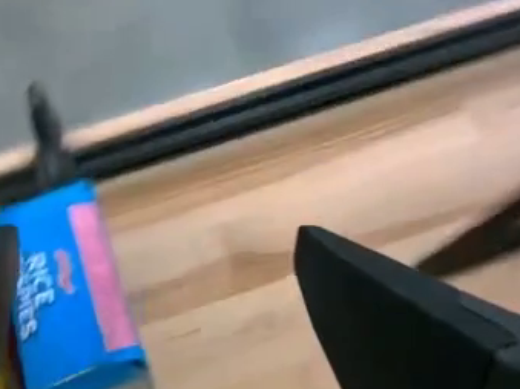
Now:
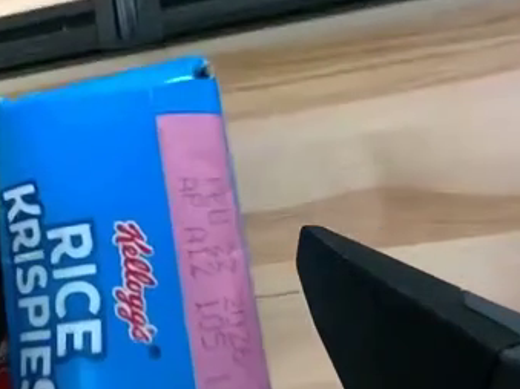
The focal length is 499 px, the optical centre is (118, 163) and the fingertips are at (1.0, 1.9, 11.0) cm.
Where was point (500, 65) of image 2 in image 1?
[284, 173]
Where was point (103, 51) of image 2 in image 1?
[41, 191]
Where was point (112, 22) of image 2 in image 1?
[45, 175]
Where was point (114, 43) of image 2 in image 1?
[47, 186]
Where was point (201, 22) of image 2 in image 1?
[103, 169]
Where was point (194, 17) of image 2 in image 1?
[96, 167]
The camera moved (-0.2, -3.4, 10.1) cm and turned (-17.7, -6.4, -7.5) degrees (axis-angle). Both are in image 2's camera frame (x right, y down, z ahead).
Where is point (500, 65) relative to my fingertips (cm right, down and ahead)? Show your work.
In image 1: (284, 173)
Lens distortion: small
Corrected for the turn = (284, 173) rotated by (17.7, 6.4, 7.5) degrees = (364, 40)
Shift in x = 364 - 500 = -136 px
Pixels from centre = 364 - 118 = 246 px
Depth = (focal length * move right - pixels from centre * move ahead) / shift = (499 * (-0.2) - 246 * 10.1) / (-136) = (-99.8 - 2484.6) / (-136) = -2584.4 / (-136) = 19.0 cm
Right of the camera ≈ 14.8 cm
Down from the camera ≈ -3.8 cm
From the fingertips = (right, down, depth) - fingertips = (14.8, -3.8, 19.0) - (1.0, 1.9, 11.0) = (13.8, -5.7, 8.0) cm
Would closing now pinch that exact spot? no
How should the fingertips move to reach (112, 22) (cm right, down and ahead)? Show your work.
In image 1: (45, 175)
Lens distortion: small, but the shift is too small to rely on once the turn is undone
Depth ≈ 18.8 cm
Right of the camera = (x - centre x) * depth / focal length = (112 - 118) * 18.8 / 499 = -0.2 cm
Down from the camera = (y - centre y) * depth / focal length = (22 - 163) * 18.8 / 499 = -5.3 cm
From the fingertips = (right, down, depth) - fingertips = (-0.2, -5.3, 18.8) - (1.0, 1.9, 11.0) = (-1.2, -7.2, 7.8) cm
Would closing now pinch that exact spot? no
